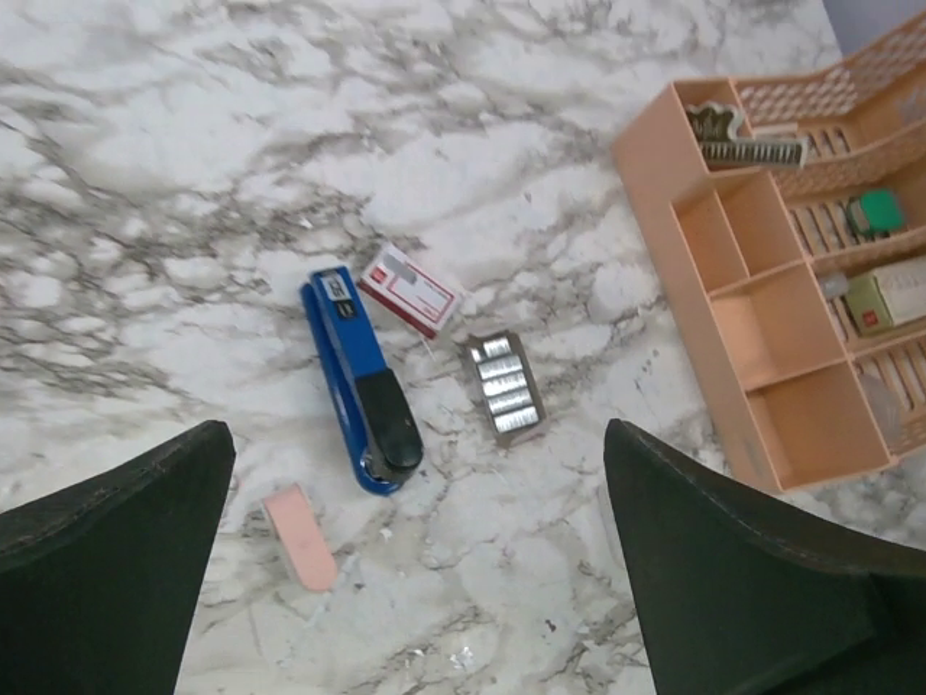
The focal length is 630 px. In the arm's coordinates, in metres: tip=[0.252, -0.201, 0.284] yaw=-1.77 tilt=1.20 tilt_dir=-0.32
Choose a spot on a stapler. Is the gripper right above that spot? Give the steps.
Stapler: pixel (360, 380)
Going straight down, the gripper lands at: (301, 507)
Error right in the picture ≈ 0.028 m
Error up in the picture ≈ 0.074 m
Picture right, in the arm's axes = (cos(yaw), sin(yaw)) = (cos(-1.77), sin(-1.77)) = (-0.198, -0.980)
Picture up, in the arm's axes = (-sin(yaw), cos(yaw)) = (0.980, -0.198)
Move = error right * picture right + error up * picture up = 0.028 * (-0.198, -0.980) + 0.074 * (0.980, -0.198) = (0.067, -0.042) m
Goal = tip + move = (0.252, -0.201) + (0.067, -0.042) = (0.319, -0.243) m
Distance to move = sqrt(0.067^2 + (-0.042)^2) = 0.079 m
Lined up (within 0.02 m)? 0.079 >= 0.02, so no
